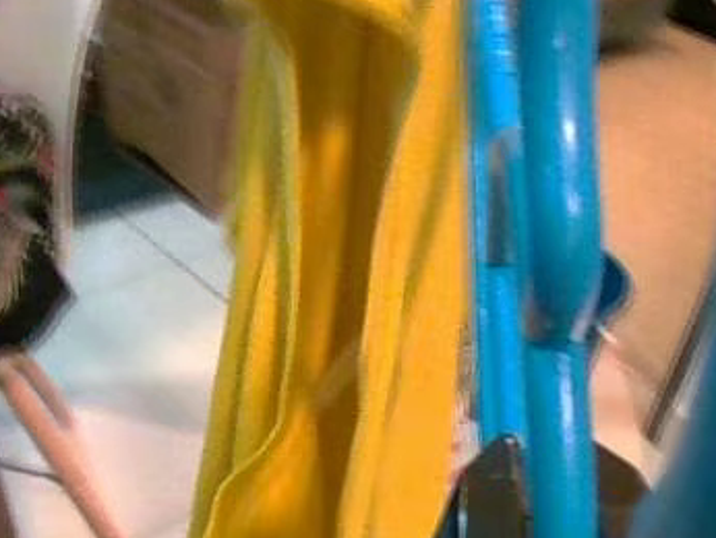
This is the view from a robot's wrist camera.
Operator: I need to know: is pixel (x=495, y=514) over 0.042 metres from the camera? Return a boolean.
Robot: true
Operator: Find the difference in distance from the camera, pixel (x=52, y=152) versus pixel (x=568, y=315). Round it.
Robot: Estimated 0.82 metres.
Operator: Check: pixel (x=537, y=185) nearer than 0.03 metres to camera? Return a boolean.
Robot: false
